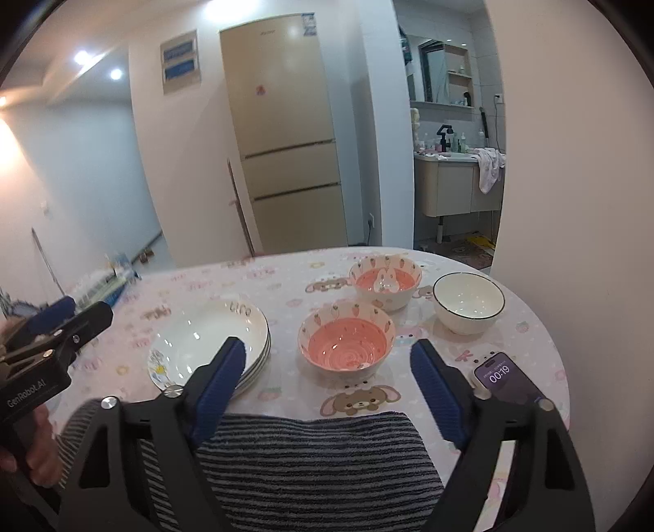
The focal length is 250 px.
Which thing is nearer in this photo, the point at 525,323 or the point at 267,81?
the point at 525,323

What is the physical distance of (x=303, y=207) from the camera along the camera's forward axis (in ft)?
4.513

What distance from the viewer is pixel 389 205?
4.998ft

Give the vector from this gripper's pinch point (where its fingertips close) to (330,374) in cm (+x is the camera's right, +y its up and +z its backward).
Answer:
(0.5, -7.7, -13.7)

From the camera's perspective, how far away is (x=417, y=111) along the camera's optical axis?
124.7cm

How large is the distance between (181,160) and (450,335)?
1979mm

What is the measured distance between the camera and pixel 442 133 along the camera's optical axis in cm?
161.7

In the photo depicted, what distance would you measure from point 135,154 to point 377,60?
3.573 m

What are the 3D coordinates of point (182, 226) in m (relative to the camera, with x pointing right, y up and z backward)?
(-1.172, 0.384, -1.784)

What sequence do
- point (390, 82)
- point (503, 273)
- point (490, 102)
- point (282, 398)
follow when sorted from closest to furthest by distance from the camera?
point (282, 398)
point (503, 273)
point (390, 82)
point (490, 102)

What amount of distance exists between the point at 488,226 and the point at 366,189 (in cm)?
129.2

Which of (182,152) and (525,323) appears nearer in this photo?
(525,323)

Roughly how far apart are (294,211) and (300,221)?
0.070 metres

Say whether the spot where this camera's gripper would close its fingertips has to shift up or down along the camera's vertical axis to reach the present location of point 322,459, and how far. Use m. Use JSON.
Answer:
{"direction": "down", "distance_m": 0.133}

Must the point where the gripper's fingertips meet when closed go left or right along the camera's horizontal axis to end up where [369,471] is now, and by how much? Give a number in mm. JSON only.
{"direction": "right", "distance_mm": 37}

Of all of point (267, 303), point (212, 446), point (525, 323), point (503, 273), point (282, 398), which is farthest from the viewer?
point (503, 273)

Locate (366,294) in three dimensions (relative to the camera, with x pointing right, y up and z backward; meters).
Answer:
(0.062, -0.033, -0.382)

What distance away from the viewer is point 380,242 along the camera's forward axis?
169.2 centimetres

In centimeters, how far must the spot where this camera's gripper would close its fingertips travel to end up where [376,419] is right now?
16.5

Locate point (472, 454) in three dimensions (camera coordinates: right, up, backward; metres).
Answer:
(0.038, -0.047, -0.044)

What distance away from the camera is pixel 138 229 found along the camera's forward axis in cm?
283.2

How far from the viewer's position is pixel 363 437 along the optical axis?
8.19 inches

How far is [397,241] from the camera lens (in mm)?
1671

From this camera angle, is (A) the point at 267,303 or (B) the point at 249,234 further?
(B) the point at 249,234

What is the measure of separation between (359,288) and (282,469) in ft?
0.909

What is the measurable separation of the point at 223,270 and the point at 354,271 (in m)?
0.367

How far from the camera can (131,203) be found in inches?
104.51
